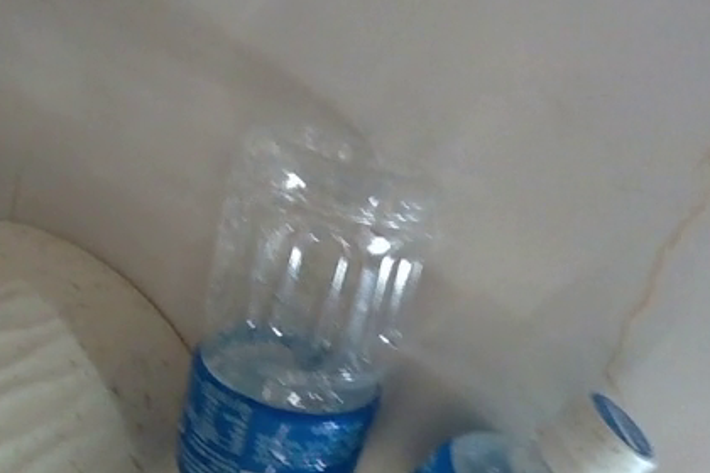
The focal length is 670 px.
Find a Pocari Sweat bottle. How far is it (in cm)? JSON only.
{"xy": [322, 245], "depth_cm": 24.0}
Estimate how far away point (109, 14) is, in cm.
23.7
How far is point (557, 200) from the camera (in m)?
0.212
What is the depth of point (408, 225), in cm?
22.9
